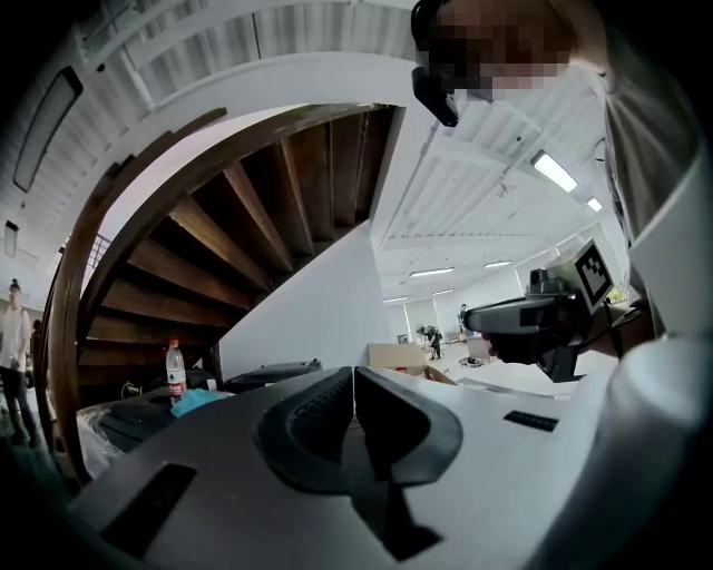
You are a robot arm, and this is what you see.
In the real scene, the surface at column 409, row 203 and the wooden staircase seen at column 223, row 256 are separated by 193 cm, point to point.
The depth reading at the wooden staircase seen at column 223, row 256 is 81 cm.
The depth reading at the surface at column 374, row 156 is 115 cm.
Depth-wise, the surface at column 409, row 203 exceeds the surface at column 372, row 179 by 45 cm.
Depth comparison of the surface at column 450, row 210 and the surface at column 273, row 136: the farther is the surface at column 450, row 210.
